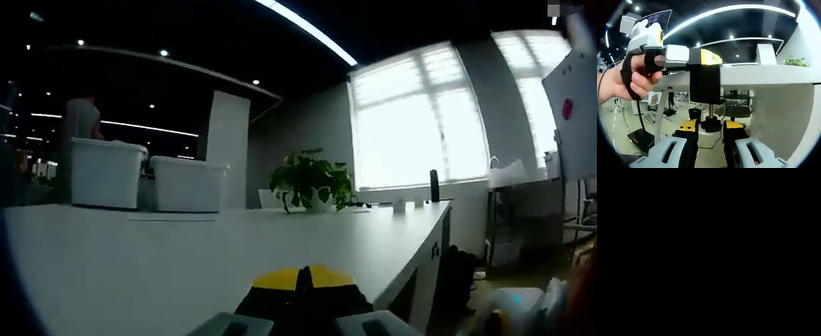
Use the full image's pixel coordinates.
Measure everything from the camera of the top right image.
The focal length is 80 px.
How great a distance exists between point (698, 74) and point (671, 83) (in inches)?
2.69

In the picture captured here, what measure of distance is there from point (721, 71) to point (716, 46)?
4.069 m

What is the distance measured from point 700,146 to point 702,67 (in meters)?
1.016

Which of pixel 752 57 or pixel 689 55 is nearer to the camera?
pixel 689 55

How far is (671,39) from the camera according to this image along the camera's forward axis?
113.81 inches

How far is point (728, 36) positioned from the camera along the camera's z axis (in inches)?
108.76

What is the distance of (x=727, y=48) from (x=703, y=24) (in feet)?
6.432

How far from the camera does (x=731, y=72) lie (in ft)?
0.290

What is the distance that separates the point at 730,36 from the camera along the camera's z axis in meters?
2.559

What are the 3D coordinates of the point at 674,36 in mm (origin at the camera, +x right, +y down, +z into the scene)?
(-1635, -2202, 2737)

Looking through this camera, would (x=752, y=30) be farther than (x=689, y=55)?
Yes

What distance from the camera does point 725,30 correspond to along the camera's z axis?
7.861ft

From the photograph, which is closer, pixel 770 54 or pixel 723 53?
pixel 770 54

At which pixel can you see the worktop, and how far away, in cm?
(766, 77), 6.9 cm

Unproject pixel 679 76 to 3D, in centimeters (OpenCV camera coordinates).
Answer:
(-5.3, -1.4, 12.9)

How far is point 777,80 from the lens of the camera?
0.205 ft

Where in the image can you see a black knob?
[711, 123]

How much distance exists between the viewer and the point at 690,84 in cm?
11.2

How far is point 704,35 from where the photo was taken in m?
2.823
